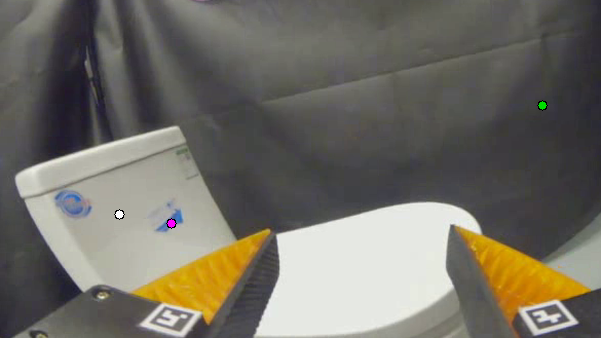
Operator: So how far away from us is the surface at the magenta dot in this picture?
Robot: 528 millimeters
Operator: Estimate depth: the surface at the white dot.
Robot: 446 millimeters
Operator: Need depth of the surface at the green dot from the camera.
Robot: 581 millimeters
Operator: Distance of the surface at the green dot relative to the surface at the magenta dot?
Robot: 778 millimeters
